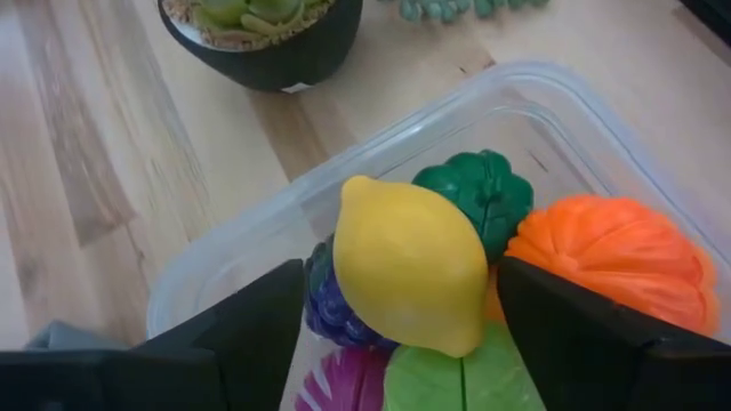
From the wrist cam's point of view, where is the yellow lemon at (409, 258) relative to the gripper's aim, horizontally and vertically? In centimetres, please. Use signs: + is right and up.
[0.1, 0.9]
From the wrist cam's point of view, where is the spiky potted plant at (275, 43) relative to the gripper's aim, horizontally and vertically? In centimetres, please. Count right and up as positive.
[-5.0, 6.6]
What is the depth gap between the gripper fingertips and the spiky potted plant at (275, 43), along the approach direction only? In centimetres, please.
7.8
